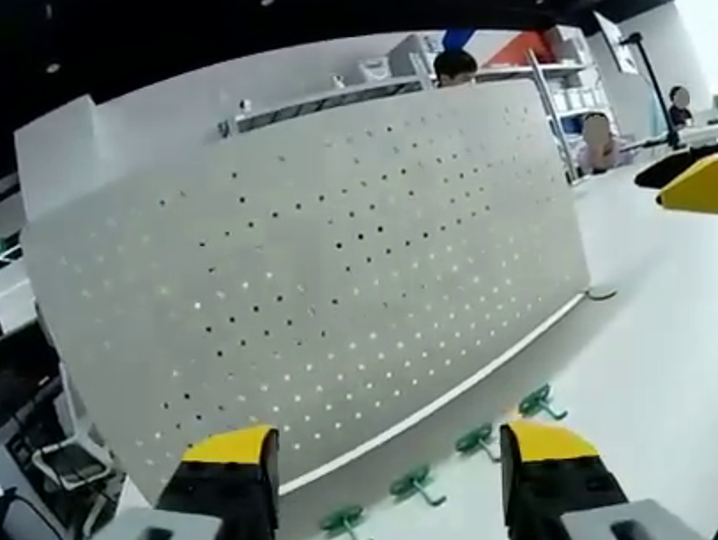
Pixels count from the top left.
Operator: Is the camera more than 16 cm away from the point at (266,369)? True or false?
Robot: True.
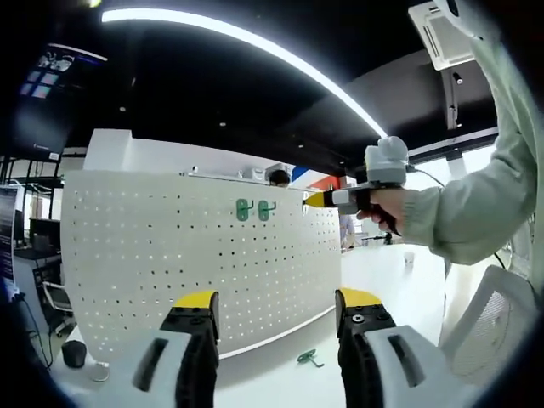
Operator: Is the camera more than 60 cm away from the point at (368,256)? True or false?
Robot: True.
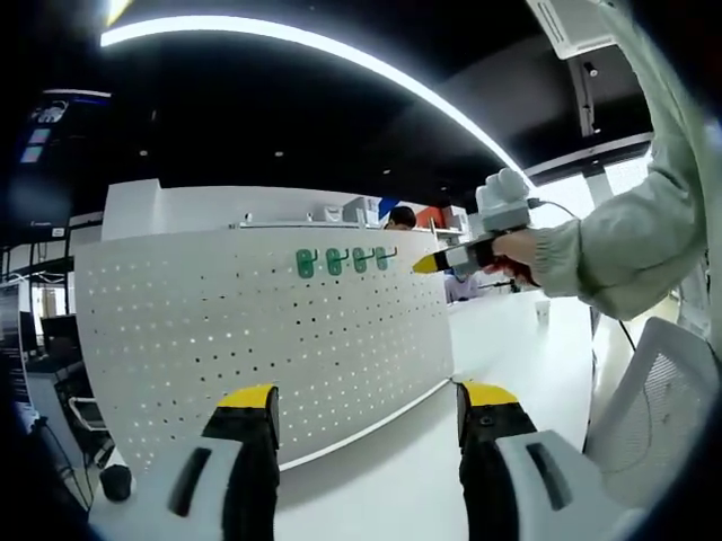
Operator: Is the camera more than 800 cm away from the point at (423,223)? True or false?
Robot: False.
